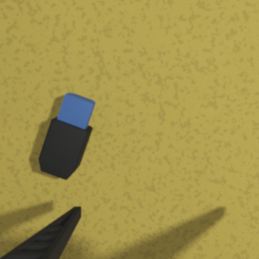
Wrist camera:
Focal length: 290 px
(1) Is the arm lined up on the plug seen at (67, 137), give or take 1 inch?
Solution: No
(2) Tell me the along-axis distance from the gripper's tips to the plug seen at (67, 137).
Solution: About 1.3 centimeters
